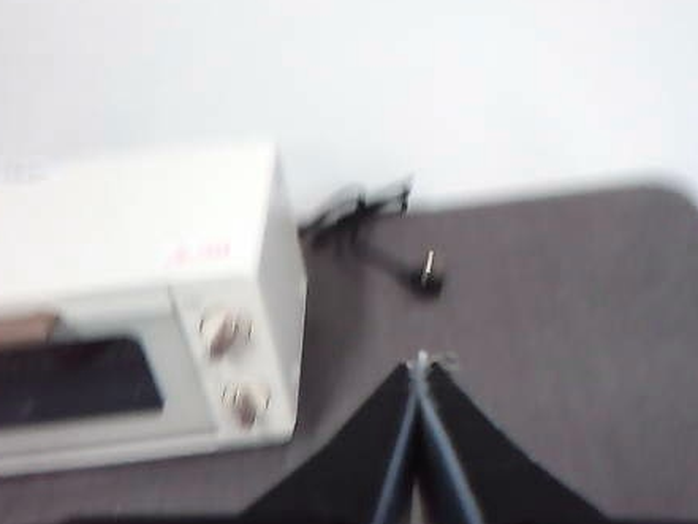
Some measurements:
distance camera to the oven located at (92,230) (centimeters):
59
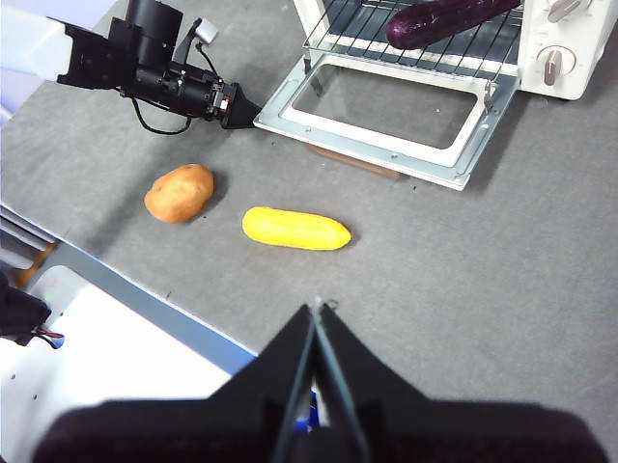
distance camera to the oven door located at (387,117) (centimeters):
58
